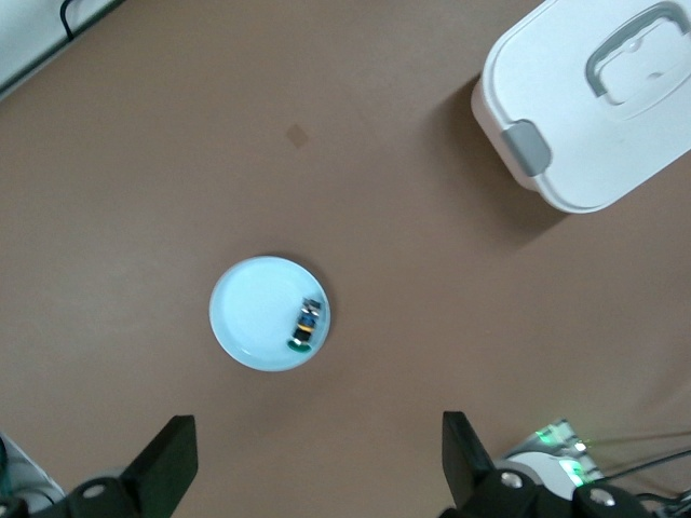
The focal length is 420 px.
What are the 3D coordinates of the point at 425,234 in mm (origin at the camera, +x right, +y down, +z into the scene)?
(120, -45, 654)

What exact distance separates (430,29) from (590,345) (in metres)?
0.56

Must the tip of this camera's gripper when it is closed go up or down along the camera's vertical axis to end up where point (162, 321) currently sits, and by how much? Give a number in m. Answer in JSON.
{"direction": "down", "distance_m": 0.030}

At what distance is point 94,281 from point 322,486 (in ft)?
1.69

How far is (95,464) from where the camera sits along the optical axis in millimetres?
713

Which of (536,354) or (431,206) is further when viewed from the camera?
(536,354)

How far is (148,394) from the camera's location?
2.267 ft

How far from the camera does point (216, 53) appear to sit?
595 mm

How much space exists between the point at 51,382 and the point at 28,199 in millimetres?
299

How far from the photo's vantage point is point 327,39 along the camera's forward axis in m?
0.60

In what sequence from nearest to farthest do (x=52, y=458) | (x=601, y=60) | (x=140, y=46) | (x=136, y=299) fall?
(x=601, y=60), (x=140, y=46), (x=136, y=299), (x=52, y=458)

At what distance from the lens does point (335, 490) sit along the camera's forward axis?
28.96 inches

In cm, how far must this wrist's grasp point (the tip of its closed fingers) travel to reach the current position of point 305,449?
61.5

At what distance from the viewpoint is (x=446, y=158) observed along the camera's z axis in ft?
2.08

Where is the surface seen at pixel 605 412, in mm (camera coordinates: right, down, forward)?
(445, 259, 721)

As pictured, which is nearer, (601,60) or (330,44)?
(601,60)

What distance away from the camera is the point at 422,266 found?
66.3 cm

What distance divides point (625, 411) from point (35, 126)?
1.05m

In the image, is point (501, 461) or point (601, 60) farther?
point (501, 461)

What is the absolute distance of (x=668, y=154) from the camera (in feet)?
1.60

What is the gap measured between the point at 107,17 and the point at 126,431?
0.64 meters

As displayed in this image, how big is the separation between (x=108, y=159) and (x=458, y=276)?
0.56 m

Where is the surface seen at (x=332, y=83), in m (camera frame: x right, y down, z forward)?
(-0.025, -0.263, 0.608)

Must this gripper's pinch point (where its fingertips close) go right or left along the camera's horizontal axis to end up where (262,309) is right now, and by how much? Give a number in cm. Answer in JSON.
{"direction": "left", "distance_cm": 12.7}

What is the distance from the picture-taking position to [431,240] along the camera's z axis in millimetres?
656

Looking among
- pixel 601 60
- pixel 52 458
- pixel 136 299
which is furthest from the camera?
pixel 52 458

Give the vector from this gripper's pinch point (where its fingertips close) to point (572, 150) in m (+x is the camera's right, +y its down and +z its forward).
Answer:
(0.271, -0.194, 0.320)
